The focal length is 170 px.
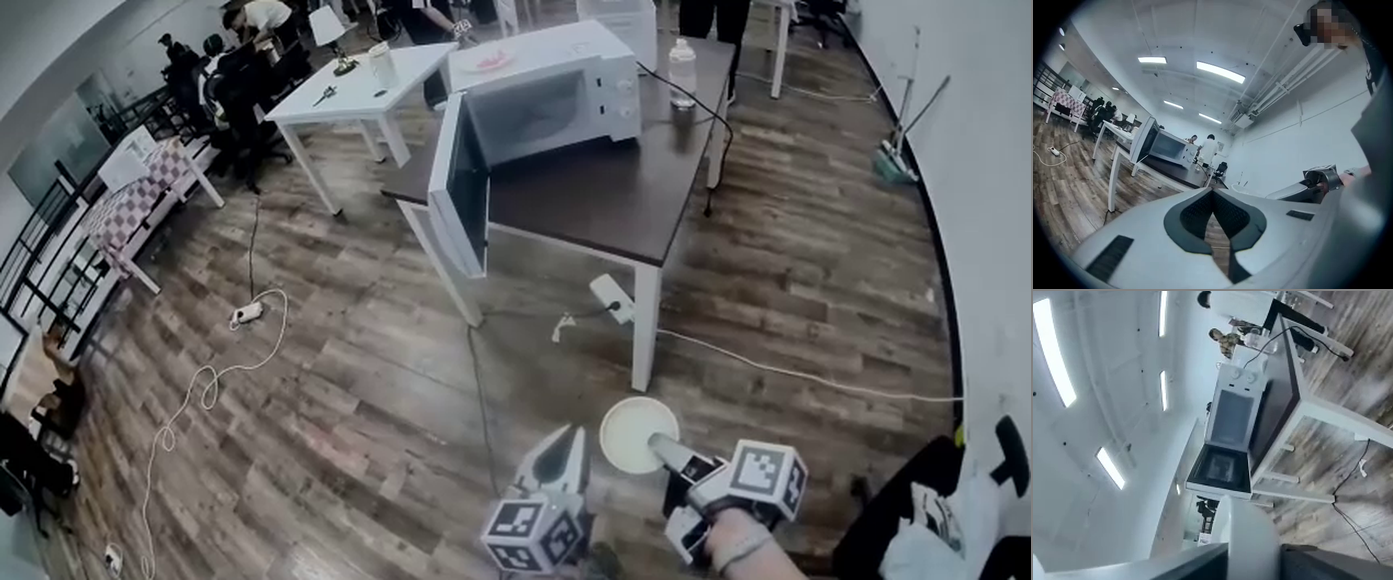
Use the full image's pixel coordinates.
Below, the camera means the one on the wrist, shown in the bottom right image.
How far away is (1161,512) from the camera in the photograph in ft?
12.517

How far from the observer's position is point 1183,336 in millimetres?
4382

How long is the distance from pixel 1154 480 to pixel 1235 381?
13.519 feet

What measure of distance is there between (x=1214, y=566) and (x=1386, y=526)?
1042mm

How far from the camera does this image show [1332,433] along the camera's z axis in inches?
47.50

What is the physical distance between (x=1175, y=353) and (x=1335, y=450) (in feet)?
16.027

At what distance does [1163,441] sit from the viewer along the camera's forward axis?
16.661 ft

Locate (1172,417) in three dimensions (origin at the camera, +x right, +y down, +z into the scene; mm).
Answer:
(-1324, -585, 5645)

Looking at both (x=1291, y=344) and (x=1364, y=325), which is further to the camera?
(x=1364, y=325)

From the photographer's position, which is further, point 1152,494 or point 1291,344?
point 1152,494

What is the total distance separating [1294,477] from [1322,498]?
666mm

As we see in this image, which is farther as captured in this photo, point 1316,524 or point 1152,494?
point 1152,494

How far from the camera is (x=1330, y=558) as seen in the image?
0.053 m

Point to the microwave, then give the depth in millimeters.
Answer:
(1233, 429), 891 millimeters

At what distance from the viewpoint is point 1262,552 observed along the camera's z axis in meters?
0.079

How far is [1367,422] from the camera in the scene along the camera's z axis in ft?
1.375

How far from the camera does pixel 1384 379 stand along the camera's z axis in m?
0.718

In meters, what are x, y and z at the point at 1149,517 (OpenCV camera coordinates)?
(-1.590, 1.893, 3.710)
